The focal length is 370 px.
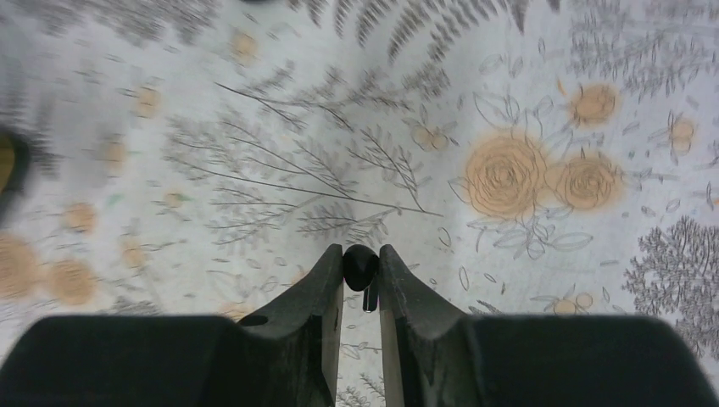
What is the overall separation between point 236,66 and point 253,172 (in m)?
0.057

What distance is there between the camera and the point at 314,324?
0.071 m

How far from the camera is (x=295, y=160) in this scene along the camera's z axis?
19.7 cm

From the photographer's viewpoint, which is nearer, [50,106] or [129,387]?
[129,387]

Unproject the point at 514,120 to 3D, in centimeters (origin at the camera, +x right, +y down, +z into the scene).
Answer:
(7.7, -4.4, 18.7)

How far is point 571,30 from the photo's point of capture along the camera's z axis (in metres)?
0.181

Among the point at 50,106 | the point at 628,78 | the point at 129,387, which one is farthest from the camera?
the point at 50,106

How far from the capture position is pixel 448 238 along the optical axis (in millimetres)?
195

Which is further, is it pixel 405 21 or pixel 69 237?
pixel 69 237

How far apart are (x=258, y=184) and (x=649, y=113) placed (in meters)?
0.205

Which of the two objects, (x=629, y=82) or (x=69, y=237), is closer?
(x=629, y=82)

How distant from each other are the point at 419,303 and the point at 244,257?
0.467 feet

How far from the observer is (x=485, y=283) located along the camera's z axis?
195 millimetres

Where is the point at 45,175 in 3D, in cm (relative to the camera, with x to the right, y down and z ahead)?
(-18.3, -1.9, 20.9)

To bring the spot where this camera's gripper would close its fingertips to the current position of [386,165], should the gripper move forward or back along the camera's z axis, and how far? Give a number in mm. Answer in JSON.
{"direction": "forward", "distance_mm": 44}

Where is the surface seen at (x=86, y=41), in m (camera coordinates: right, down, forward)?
(-0.152, -0.092, 0.200)

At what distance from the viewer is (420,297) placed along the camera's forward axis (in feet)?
0.293

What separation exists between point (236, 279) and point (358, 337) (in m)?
0.075

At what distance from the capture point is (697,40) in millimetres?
177

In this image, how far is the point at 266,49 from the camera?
0.193 m

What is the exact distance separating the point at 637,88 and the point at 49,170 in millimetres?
320

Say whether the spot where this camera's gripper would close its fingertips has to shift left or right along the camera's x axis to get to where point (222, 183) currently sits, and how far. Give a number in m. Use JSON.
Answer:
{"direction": "left", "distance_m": 0.076}

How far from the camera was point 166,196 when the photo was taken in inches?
8.04

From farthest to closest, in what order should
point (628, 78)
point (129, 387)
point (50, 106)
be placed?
point (50, 106) → point (628, 78) → point (129, 387)

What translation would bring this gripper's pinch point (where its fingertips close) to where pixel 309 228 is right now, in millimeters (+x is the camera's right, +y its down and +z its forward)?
(-29, -7, 51)

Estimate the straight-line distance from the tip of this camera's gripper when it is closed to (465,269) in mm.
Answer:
74

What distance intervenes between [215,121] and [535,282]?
192 mm
